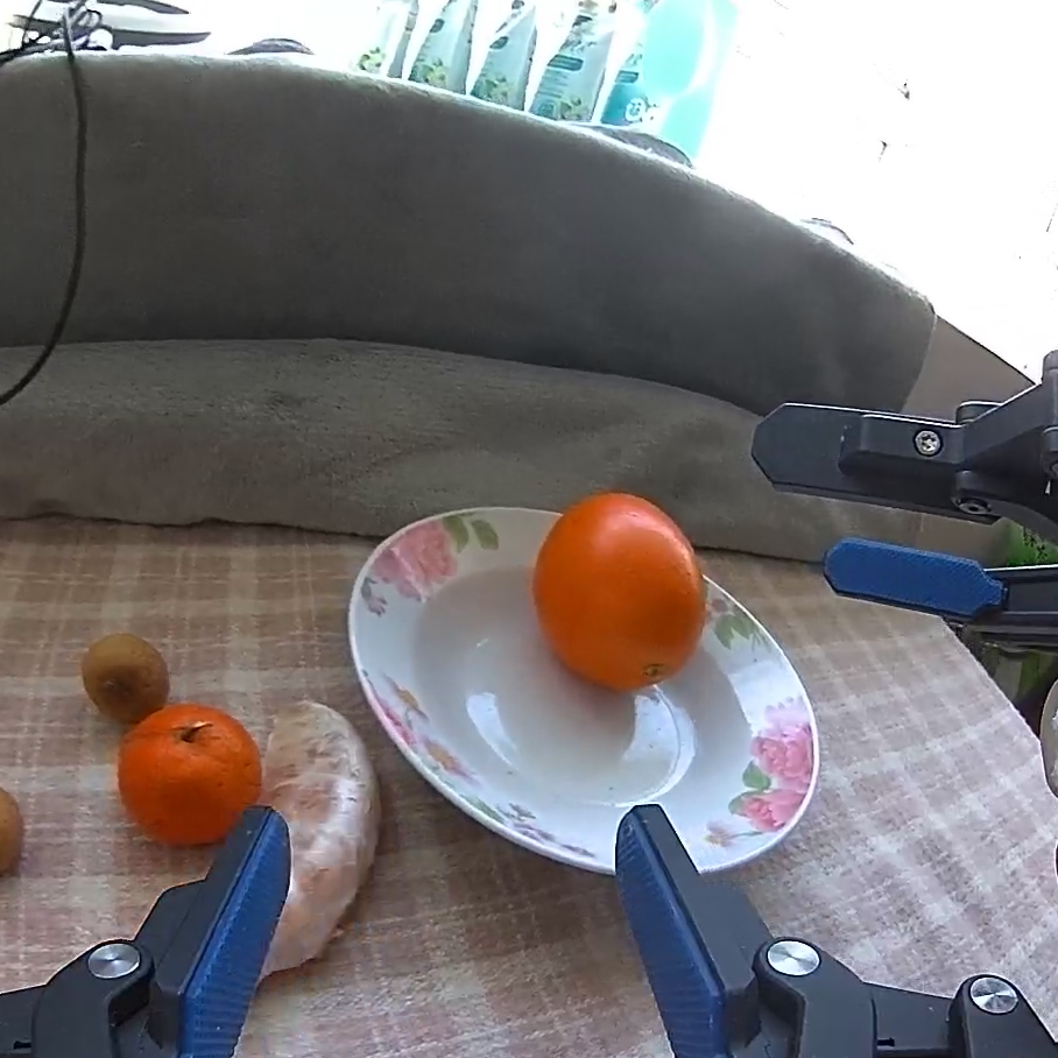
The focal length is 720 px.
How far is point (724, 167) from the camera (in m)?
1.039
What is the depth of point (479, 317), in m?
0.320
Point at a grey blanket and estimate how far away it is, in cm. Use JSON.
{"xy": [561, 309], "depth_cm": 32.9}
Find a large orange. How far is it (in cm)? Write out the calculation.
Position in the image: (619, 593)
Opposite edges: (587, 499), (648, 682)
Size in pixels = sqrt((648 - 587)^2 + (682 - 499)^2) = 193 px
Actual size ≈ 7.1 cm
Depth = focal length * actual size / size in pixels = 720 * 7.1 / 193 = 26.5 cm
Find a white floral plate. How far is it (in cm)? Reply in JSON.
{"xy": [535, 752], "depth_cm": 24.4}
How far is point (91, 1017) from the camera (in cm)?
6.5
